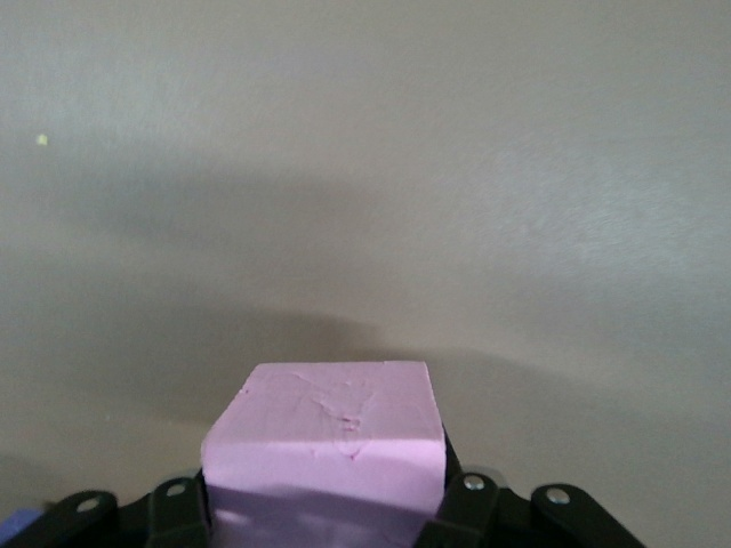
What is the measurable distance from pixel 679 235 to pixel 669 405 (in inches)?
3.39

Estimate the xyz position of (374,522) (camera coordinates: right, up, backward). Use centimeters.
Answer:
(0.1, -6.2, -11.1)

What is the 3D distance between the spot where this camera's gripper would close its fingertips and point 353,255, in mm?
89

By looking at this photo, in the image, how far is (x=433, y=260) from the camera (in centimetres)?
21.7

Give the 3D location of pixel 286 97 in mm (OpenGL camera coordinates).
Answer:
(-39, 84, -208)

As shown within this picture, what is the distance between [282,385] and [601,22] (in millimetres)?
205

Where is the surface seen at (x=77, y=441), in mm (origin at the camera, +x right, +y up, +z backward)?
(-163, -93, -245)

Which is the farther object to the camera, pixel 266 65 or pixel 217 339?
pixel 217 339

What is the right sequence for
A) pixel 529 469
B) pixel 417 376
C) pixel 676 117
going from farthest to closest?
1. pixel 529 469
2. pixel 676 117
3. pixel 417 376

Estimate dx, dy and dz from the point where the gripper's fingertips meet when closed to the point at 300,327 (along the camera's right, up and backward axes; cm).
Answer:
(-2.4, 3.4, -6.2)

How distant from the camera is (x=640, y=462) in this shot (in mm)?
227

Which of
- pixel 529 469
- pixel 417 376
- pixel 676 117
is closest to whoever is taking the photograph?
pixel 417 376

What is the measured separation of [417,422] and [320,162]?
0.138 m

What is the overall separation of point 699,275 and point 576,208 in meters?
0.068

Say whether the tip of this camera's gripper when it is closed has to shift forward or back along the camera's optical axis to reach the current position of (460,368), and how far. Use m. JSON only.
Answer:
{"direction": "forward", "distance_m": 0.061}

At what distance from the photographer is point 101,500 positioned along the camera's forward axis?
10.4cm

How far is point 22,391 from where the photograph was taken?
0.242m

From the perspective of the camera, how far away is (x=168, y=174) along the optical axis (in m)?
0.218

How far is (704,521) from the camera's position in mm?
230

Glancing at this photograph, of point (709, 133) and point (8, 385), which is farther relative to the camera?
point (8, 385)

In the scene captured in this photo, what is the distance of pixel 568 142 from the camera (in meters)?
0.204

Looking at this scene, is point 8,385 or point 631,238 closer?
point 631,238

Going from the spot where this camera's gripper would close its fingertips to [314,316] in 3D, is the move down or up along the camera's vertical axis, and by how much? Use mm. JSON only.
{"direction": "up", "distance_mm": 39}

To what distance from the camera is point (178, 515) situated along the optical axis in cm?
9.8

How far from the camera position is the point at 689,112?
0.652 ft

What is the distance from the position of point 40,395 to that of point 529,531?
10.23 inches

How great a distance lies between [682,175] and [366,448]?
0.196 metres
